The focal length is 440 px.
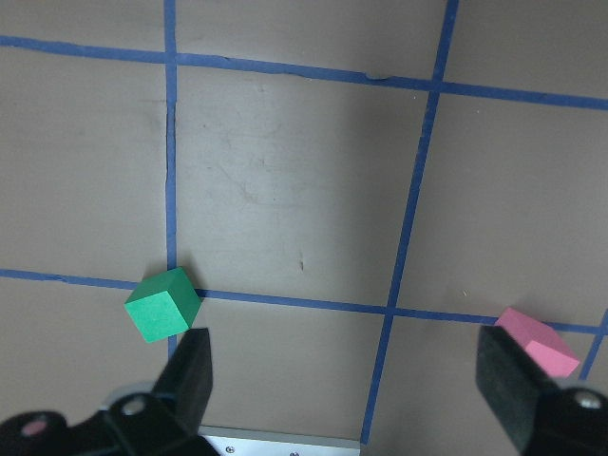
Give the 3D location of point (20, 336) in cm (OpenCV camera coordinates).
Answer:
(-33.2, 12.5, 50.5)

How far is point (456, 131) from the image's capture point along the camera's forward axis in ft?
1.36

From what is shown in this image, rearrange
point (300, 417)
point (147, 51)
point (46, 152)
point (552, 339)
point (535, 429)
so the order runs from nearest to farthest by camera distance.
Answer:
point (535, 429), point (147, 51), point (46, 152), point (552, 339), point (300, 417)

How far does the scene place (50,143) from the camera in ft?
1.39

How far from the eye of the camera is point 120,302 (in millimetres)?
487

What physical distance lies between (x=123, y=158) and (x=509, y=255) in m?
0.40

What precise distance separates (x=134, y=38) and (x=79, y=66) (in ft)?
0.19

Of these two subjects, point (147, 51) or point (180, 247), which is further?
point (180, 247)

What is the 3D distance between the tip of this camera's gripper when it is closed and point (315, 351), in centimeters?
36.5

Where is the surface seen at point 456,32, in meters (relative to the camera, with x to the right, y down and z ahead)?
(0.125, -0.168, 0.384)

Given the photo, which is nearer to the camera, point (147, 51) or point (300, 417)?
point (147, 51)

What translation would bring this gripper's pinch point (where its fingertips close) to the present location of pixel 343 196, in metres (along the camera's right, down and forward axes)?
(0.020, -0.069, 0.281)

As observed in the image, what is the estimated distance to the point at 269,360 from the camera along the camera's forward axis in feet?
1.69

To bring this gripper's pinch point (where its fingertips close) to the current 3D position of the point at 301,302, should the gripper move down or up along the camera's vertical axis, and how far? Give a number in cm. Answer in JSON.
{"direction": "down", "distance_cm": 4.4}

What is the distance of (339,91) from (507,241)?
230 millimetres

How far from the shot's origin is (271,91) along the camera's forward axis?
15.89 inches

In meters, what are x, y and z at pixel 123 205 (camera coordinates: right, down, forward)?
(-0.188, -0.021, 0.446)

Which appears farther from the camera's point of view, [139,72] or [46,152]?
[46,152]

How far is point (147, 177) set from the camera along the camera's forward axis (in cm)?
43.5

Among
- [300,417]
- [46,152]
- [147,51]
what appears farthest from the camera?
[300,417]

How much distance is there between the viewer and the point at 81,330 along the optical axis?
0.50 metres

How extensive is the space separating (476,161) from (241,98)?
0.23 m

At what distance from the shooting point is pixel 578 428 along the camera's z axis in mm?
88

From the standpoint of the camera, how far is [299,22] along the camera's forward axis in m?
0.38

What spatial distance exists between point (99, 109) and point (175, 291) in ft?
0.61

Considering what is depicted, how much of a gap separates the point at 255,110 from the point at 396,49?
13.7 cm

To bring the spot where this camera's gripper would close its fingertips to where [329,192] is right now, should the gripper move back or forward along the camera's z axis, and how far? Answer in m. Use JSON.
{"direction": "forward", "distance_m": 0.279}
